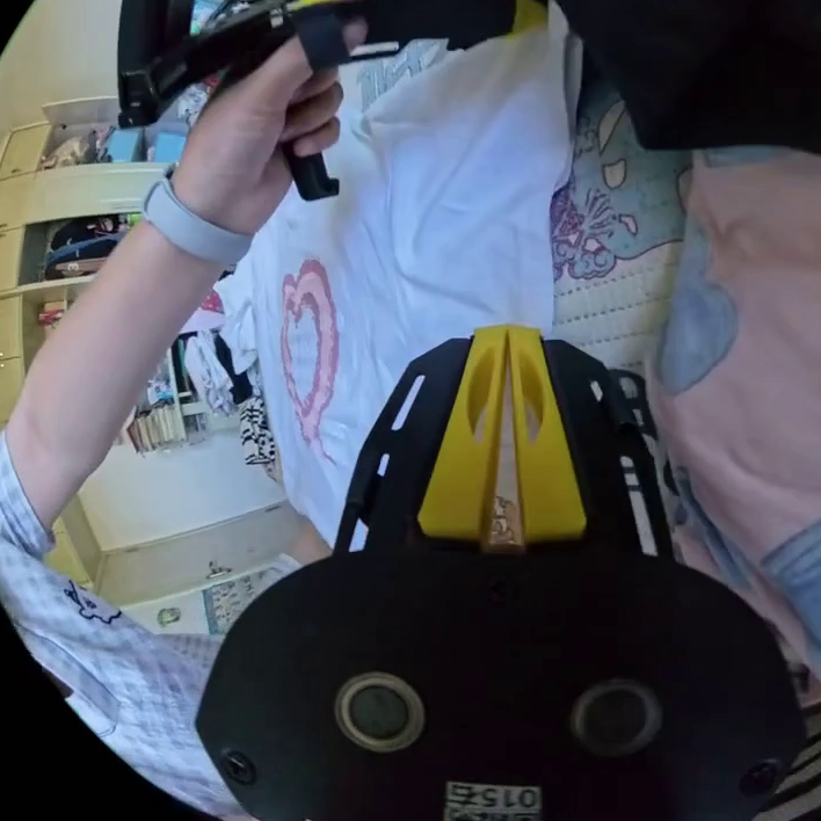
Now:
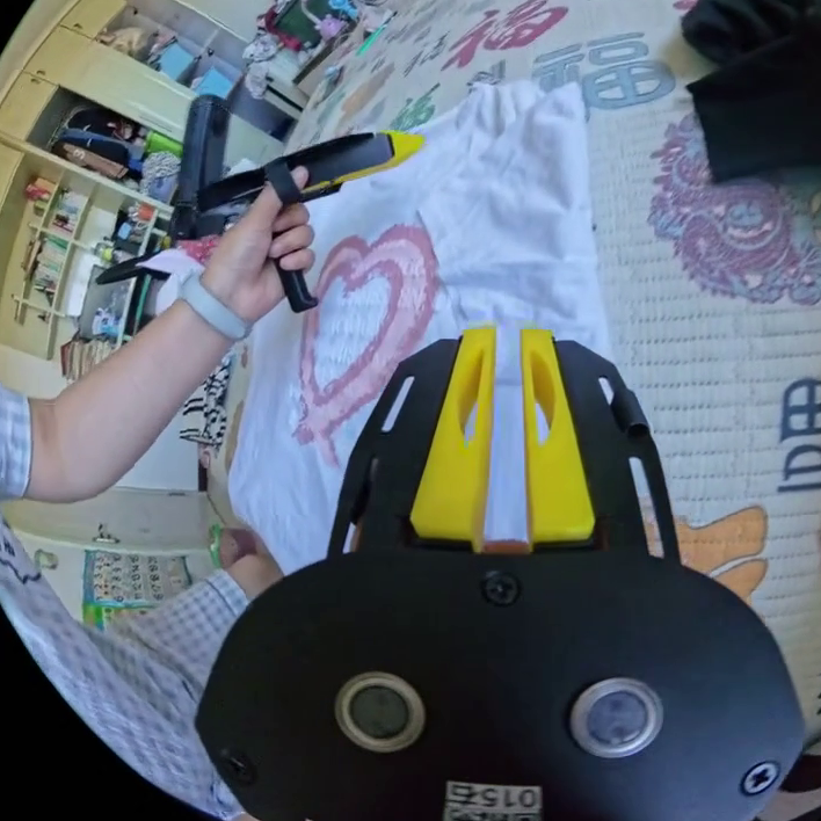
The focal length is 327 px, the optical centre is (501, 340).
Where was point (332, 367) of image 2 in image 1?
[304, 386]
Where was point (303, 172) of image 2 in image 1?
moved
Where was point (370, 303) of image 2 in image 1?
[308, 331]
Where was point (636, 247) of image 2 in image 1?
[431, 246]
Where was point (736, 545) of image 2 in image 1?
hidden
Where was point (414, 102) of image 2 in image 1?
hidden
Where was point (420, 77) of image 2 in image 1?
hidden
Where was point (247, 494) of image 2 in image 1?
[297, 494]
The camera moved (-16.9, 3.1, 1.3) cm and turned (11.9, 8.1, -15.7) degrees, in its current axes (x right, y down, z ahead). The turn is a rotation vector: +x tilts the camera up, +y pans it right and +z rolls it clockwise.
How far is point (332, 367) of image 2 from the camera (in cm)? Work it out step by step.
Match in image 1: (304, 386)
Lens distortion: too large to triangulate
Depth by eye: about 36.5 cm
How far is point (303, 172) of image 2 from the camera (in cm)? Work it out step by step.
Match in image 1: it moved, so can't triangulate
Depth by eye: about 20.6 cm
